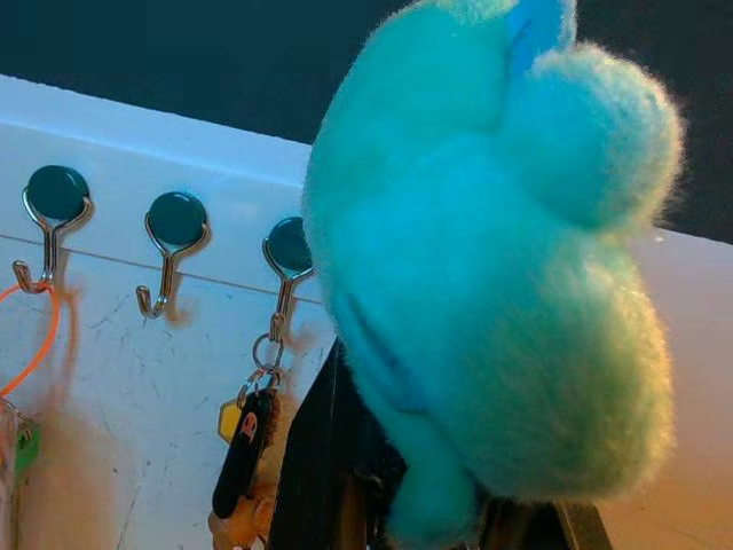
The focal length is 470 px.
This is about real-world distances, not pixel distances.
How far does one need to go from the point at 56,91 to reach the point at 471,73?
0.16 m

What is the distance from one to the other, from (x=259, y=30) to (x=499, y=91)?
0.433 ft

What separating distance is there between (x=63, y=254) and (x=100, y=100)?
0.06m

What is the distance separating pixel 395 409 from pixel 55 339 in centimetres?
15.4

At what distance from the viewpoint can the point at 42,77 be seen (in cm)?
16.4

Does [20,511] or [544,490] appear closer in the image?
[544,490]

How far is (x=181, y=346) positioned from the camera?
0.17 metres

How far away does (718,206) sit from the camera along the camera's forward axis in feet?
0.57

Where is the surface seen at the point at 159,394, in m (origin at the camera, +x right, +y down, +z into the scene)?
(-0.074, 0.045, 0.165)

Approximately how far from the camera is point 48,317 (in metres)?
0.17

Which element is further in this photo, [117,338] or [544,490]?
[117,338]

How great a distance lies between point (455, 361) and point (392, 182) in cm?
2.5

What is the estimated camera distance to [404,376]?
61mm

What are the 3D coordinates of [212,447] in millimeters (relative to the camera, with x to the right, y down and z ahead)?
(-56, 64, 167)

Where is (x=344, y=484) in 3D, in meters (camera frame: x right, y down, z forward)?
(-0.003, 0.030, 0.064)

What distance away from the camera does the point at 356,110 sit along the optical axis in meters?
0.07

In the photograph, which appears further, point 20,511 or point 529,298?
point 20,511

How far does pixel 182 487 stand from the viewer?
167 mm

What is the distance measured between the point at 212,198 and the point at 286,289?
0.138 ft

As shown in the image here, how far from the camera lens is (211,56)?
166mm

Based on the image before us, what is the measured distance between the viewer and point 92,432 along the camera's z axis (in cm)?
16.7
